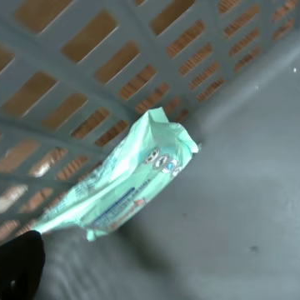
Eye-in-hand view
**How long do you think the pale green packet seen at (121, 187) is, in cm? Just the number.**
10.9

